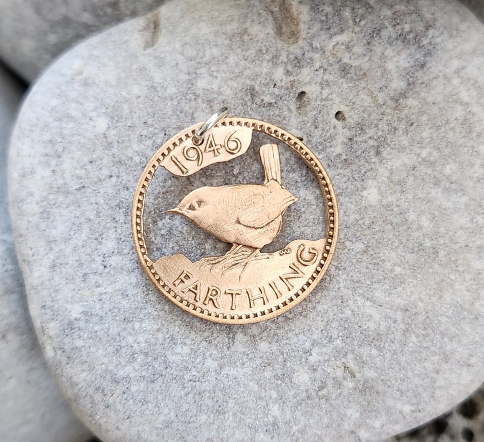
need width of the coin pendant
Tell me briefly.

Probably around 0.020 meters.

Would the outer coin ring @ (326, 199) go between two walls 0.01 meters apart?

no

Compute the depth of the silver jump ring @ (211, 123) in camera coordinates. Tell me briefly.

Close to 0.069 meters.

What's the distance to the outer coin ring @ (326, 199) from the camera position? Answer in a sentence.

It's 0.071 meters away.

